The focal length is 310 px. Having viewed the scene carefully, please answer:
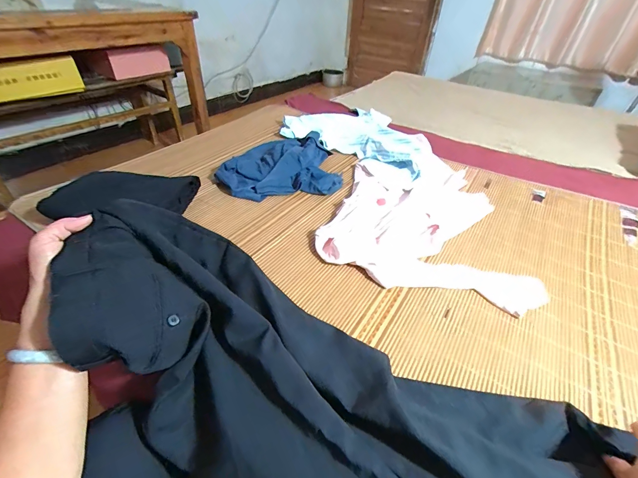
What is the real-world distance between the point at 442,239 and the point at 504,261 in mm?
140

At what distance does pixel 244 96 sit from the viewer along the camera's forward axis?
2349 mm

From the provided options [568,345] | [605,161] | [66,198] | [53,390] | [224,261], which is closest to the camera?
[53,390]

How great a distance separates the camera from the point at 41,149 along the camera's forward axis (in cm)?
165.4

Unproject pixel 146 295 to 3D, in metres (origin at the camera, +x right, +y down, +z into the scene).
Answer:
(-0.203, 0.067, 0.369)

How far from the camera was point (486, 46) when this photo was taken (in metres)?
2.232

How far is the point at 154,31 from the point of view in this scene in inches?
50.72

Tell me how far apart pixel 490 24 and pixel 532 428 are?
260.0 centimetres

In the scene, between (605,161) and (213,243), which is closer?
(213,243)

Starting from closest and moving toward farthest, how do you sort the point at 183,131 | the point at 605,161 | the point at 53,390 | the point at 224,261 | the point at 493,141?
the point at 53,390, the point at 224,261, the point at 605,161, the point at 493,141, the point at 183,131

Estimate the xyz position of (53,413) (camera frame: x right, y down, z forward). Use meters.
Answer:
(-0.280, 0.184, 0.331)

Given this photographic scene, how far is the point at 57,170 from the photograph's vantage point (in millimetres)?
1592

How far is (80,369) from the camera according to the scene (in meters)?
0.347

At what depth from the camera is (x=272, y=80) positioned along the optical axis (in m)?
2.462

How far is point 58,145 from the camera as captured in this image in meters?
1.613

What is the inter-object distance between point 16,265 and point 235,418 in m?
0.639

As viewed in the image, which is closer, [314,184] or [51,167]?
[314,184]

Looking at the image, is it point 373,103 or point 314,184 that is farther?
point 373,103

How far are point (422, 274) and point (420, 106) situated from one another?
3.968 ft

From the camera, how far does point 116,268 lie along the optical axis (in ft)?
1.203

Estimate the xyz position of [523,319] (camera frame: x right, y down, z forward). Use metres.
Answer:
(0.384, 0.152, 0.590)

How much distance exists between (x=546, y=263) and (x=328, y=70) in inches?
94.49

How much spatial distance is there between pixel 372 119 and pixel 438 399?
103.4 centimetres
